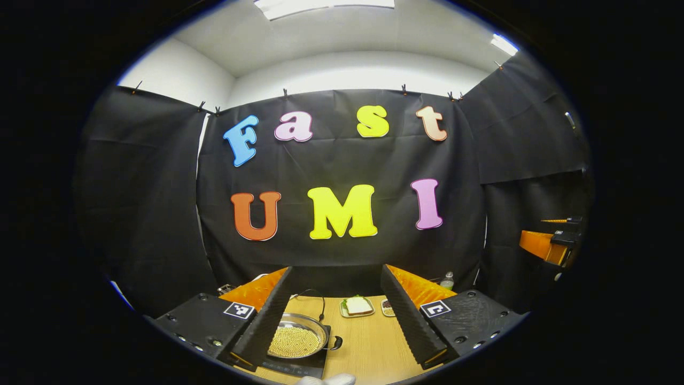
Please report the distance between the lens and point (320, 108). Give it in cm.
87.3cm.

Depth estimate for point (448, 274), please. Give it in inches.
19.6in.

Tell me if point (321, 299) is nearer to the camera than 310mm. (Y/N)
N.

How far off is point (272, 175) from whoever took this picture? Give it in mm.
845mm.

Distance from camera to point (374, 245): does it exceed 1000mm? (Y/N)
N.

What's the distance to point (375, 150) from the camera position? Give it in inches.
33.5in.

